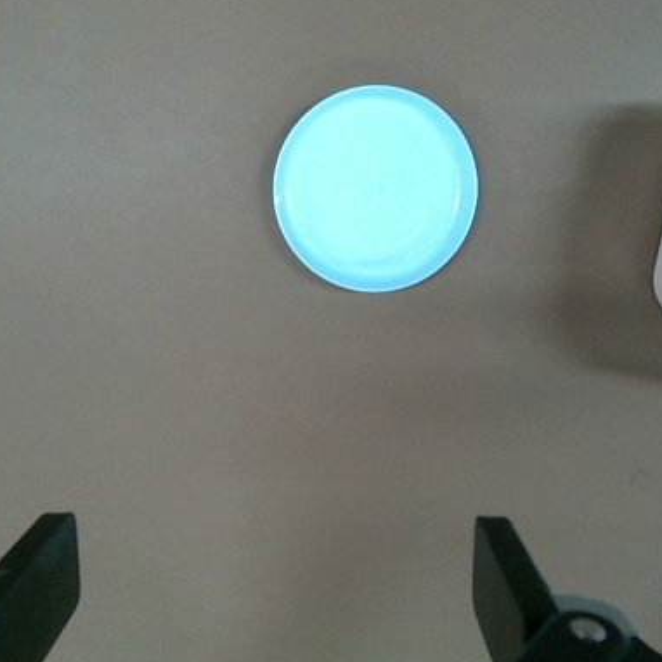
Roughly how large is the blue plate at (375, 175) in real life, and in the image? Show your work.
Real size ≈ 18.6 cm
Edge pixels: (376, 85), (376, 292)
Size in the image = 292 − 85 = 207 px
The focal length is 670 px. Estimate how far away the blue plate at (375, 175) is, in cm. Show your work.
Depth = focal length × real size ÷ size in the image = 670 × 18.6 ÷ 207 = 60.2 cm
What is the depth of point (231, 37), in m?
0.608
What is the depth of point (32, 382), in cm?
64.6
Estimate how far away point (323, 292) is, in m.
0.640
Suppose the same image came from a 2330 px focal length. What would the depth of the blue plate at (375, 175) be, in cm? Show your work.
Depth = focal length × real size ÷ size in the image = 2330 × 18.6 ÷ 207 = 209.4 cm
